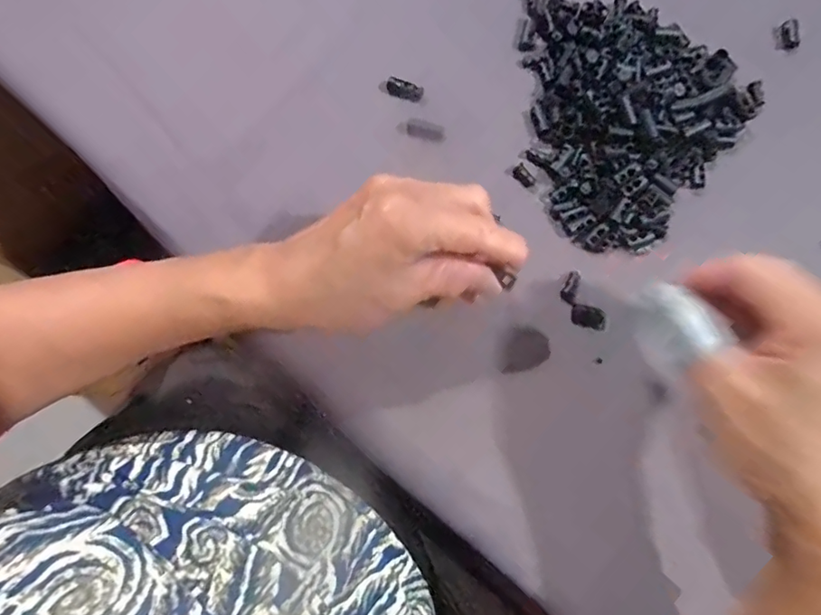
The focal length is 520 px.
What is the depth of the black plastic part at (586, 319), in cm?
31.4
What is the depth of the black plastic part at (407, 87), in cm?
34.5
